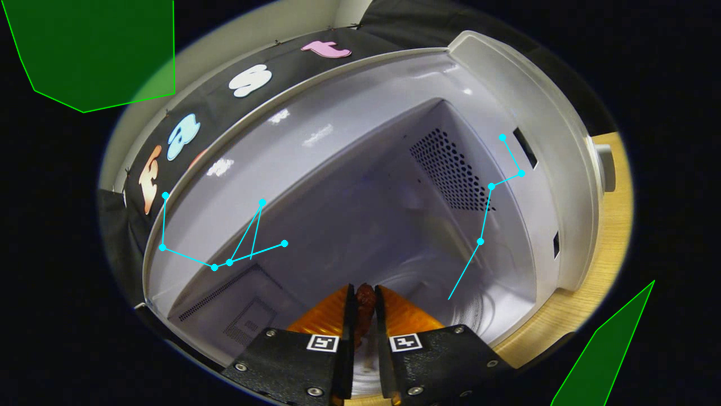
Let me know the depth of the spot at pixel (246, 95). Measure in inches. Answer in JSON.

{"result_in": 16.2}

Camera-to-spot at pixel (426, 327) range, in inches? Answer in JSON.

{"result_in": 3.0}

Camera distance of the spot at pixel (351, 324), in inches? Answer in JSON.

{"result_in": 3.3}

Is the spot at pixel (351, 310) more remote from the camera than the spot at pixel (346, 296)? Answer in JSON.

{"result": false}

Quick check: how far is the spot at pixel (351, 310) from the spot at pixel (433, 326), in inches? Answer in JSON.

{"result_in": 2.2}

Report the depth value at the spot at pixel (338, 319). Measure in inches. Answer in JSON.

{"result_in": 3.5}

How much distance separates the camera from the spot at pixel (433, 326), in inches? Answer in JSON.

{"result_in": 2.9}

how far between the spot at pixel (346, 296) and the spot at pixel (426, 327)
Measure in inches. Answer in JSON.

{"result_in": 2.7}

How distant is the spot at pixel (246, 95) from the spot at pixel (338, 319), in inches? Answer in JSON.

{"result_in": 29.8}

